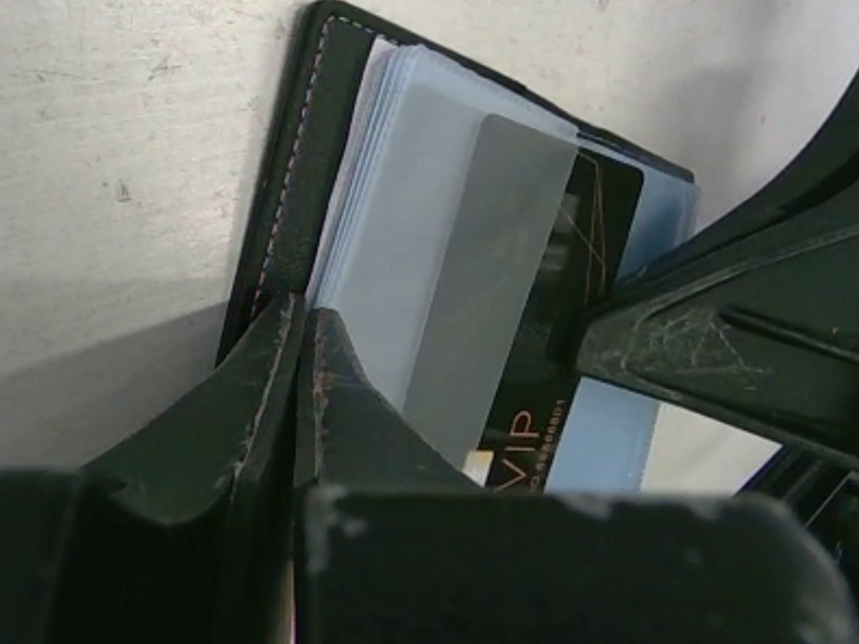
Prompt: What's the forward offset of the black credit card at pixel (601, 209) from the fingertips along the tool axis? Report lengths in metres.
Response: That'd be 0.049 m.

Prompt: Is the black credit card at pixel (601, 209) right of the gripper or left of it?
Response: Right!

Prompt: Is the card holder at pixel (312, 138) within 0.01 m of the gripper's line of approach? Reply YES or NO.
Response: NO.

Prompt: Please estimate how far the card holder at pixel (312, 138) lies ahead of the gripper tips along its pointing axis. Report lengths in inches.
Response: 0.9 in.

